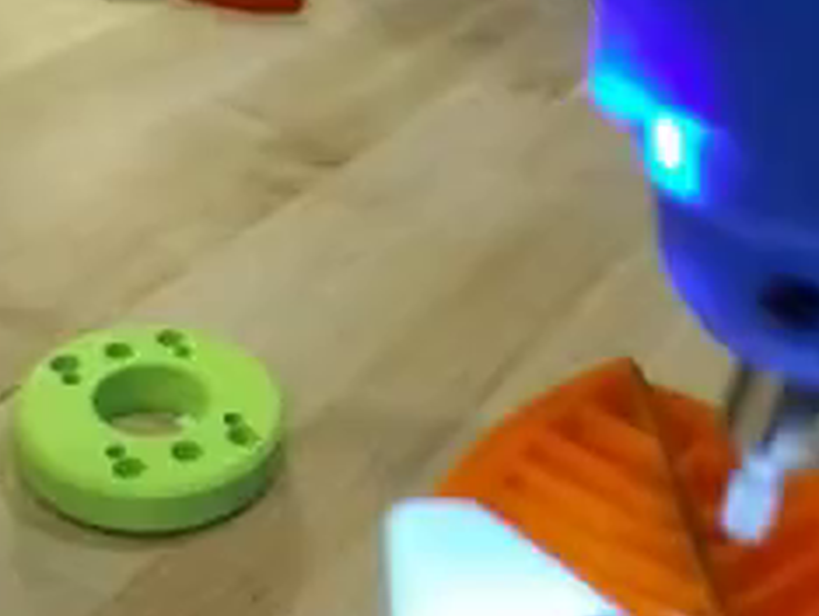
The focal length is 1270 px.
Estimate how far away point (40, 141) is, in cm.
59.5
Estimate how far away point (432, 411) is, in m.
0.454
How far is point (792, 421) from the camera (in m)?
0.106
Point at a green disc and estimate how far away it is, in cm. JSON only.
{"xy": [145, 400], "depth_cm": 43.3}
